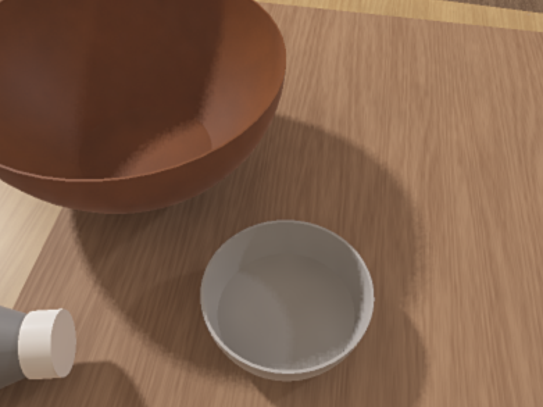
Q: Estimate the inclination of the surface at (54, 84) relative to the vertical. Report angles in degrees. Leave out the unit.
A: 40
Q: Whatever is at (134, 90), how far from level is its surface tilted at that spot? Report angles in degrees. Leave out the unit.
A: 38
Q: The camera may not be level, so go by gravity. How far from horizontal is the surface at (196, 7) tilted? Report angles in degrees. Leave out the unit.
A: 72
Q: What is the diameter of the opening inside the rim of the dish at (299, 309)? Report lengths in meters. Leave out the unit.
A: 0.080
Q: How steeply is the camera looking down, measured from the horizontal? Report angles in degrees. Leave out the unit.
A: 51
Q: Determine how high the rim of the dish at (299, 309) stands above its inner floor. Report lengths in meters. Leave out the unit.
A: 0.023
